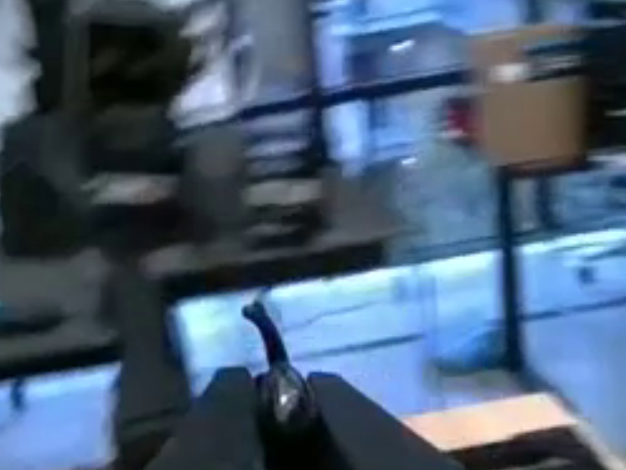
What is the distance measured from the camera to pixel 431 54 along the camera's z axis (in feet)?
11.787

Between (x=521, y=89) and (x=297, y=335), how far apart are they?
1378 millimetres

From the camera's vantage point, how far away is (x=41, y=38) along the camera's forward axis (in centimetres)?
39.3

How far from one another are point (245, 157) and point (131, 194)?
0.053 metres

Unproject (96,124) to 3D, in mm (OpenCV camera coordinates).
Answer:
(-97, -50, 358)

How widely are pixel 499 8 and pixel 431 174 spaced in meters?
0.756

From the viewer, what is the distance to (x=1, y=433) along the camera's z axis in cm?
273.8

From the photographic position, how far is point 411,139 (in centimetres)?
360.9

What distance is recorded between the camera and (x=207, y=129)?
0.357 metres

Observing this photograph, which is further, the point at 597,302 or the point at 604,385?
the point at 597,302

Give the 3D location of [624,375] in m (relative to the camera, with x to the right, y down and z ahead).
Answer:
(0.987, 0.454, 2.719)

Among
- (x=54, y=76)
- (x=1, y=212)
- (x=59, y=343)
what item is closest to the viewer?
(x=1, y=212)

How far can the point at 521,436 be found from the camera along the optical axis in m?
0.798

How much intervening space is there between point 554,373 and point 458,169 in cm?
107.8

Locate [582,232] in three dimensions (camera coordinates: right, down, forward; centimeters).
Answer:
(115.1, -0.7, 368.9)

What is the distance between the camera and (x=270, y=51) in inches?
47.90

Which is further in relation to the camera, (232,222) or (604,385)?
(604,385)

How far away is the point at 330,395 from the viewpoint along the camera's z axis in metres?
0.096

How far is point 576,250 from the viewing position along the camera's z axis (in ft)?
12.052

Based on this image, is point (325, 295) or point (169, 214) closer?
point (169, 214)

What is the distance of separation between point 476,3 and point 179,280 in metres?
2.842

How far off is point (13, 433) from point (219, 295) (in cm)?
196.5

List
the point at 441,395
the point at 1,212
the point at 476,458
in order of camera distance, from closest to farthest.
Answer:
the point at 1,212 < the point at 476,458 < the point at 441,395
